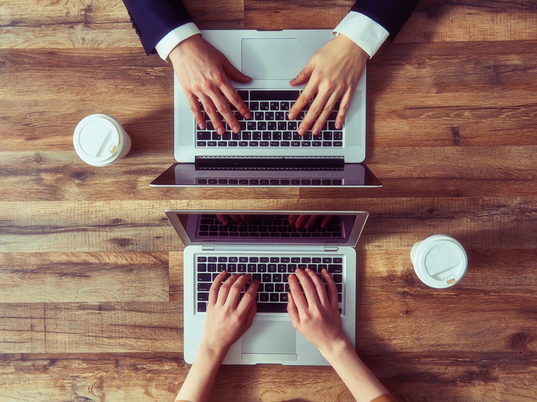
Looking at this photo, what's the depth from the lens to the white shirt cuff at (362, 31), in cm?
71.4
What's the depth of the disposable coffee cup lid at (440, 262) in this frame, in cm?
71.8
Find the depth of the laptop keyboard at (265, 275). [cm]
77.6
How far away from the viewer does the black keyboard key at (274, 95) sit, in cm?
73.6
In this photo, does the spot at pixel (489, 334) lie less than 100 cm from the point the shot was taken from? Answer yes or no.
yes
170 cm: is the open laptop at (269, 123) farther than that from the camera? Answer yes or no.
no
